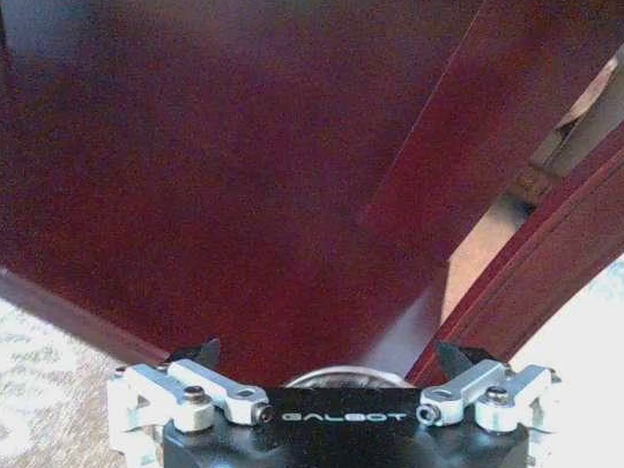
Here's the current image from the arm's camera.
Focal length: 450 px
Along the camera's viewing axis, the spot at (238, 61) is 29.9 inches out.
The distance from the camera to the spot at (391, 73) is 27.5 inches.
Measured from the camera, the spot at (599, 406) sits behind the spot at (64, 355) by 9.6 inches.
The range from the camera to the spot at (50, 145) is 30.0 inches.
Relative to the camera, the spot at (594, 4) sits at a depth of 22.6 inches.
